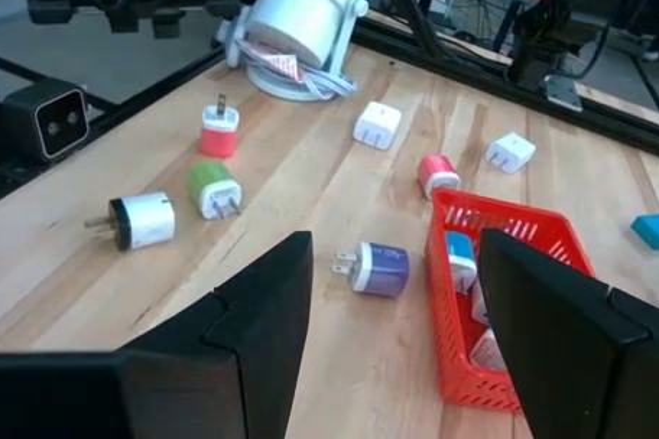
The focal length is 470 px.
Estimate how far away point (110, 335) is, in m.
0.265
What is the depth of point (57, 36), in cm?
205.2
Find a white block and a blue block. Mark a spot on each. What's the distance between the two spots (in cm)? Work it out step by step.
White block: pixel (510, 152), depth: about 50.7 cm
Blue block: pixel (655, 227), depth: about 47.5 cm
Difference in the image plane: about 15.8 cm
Depth difference = 50.7 - 47.5 = 3.2 cm
Distance = sqrt(difference in the image plane^2 + depth difference^2) = sqrt(15.8^2 + 3.2^2) = 16.1 cm
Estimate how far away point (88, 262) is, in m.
0.297
